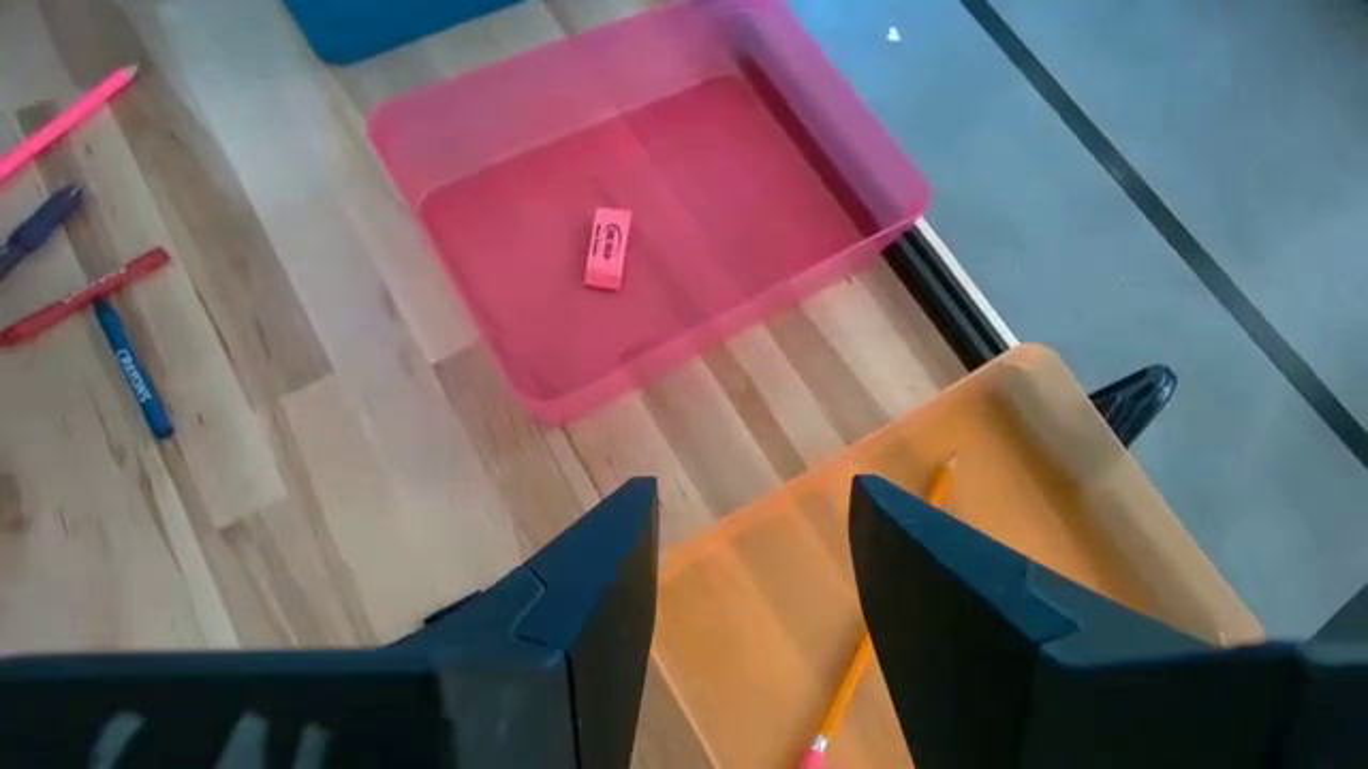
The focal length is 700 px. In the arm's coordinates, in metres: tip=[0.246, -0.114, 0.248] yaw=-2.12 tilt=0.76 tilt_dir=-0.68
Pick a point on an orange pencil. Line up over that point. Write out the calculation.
Orange pencil: pixel (841, 701)
Spot straight below the gripper: (650, 617)
Offset right in the picture ≈ 0.096 m
Offset up in the picture ≈ -0.038 m
Picture right, in the arm's axes = (cos(yaw), sin(yaw)) = (cos(-2.12), sin(-2.12)) = (-0.522, -0.853)
Picture up, in the arm's axes = (-sin(yaw), cos(yaw)) = (0.853, -0.522)
Move = offset right · picture right + offset up · picture up = 0.096 · (-0.522, -0.853) + (-0.038) · (0.853, -0.522) = (-0.083, -0.062) m
Goal = tip + move = (0.246, -0.114) + (-0.083, -0.062) = (0.163, -0.176) m
Length of the move = √((-0.083)² + (-0.062)²) = 0.104 m
Lined up before the move (within 0.02 m)? 0.104 ≥ 0.02, so no
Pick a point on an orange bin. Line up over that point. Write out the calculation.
Orange bin: pixel (1052, 503)
Spot straight below the gripper: (650, 617)
Offset right in the picture ≈ 0.230 m
Offset up in the picture ≈ 0.067 m
Picture right, in the arm's axes = (cos(yaw), sin(yaw)) = (cos(-2.12), sin(-2.12)) = (-0.522, -0.853)
Picture up, in the arm's axes = (-sin(yaw), cos(yaw)) = (0.853, -0.522)
Move = offset right · picture right + offset up · picture up = 0.230 · (-0.522, -0.853) + 0.067 · (0.853, -0.522) = (-0.063, -0.231) m
Goal = tip + move = (0.246, -0.114) + (-0.063, -0.231) = (0.183, -0.345) m
Length of the move = √((-0.063)² + (-0.231)²) = 0.239 m
Lined up before the move (within 0.02 m)? 0.239 ≥ 0.02, so no
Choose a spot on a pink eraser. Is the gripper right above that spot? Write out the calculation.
Pink eraser: pixel (610, 244)
Spot straight below the gripper: (650, 617)
Offset right in the picture ≈ -0.032 m
Offset up in the picture ≈ 0.208 m
Picture right, in the arm's axes = (cos(yaw), sin(yaw)) = (cos(-2.12), sin(-2.12)) = (-0.522, -0.853)
Picture up, in the arm's axes = (-sin(yaw), cos(yaw)) = (0.853, -0.522)
Move = offset right · picture right + offset up · picture up = -0.032 · (-0.522, -0.853) + 0.208 · (0.853, -0.522) = (0.194, -0.081) m
Goal = tip + move = (0.246, -0.114) + (0.194, -0.081) = (0.440, -0.195) m
Length of the move = √(0.194² + (-0.081)²) = 0.210 m
Lined up (within 0.02 m)? 0.210 ≥ 0.02, so no
